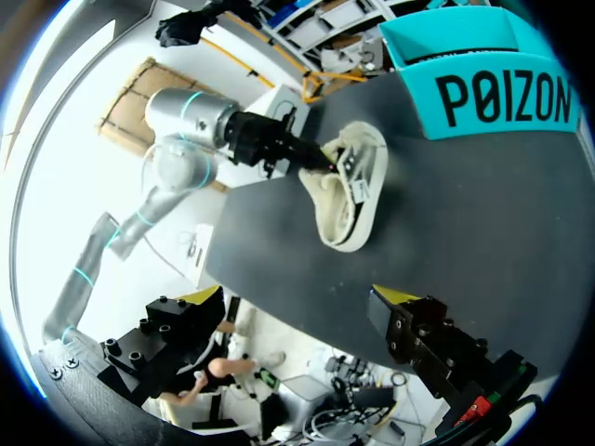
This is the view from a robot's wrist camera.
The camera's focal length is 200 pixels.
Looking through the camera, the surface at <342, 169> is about 27 centimeters away.
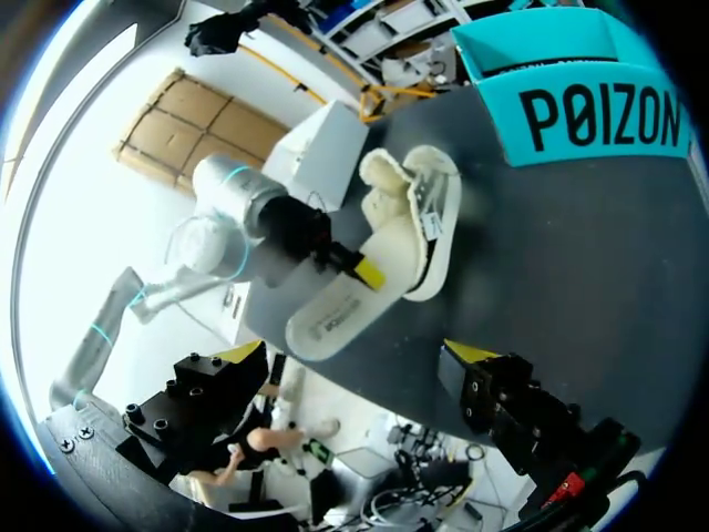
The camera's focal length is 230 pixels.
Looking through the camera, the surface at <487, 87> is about 17 centimeters away.
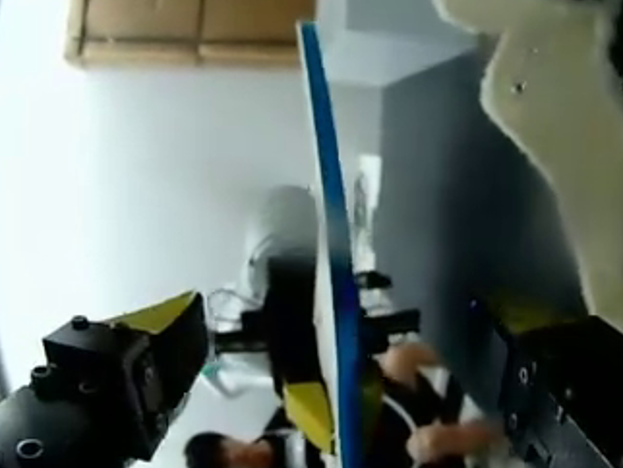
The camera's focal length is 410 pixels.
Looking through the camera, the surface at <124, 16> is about 132 centimeters away.
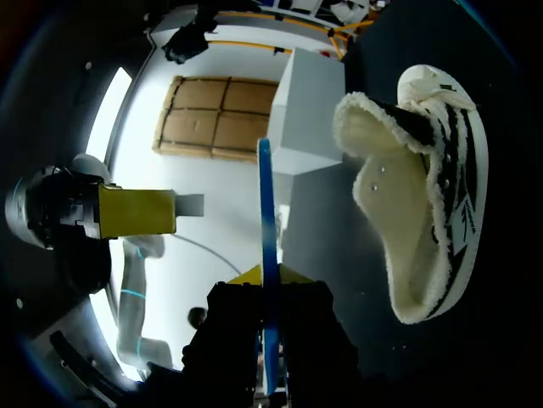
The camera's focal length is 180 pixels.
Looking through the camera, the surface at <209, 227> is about 150 centimeters away.
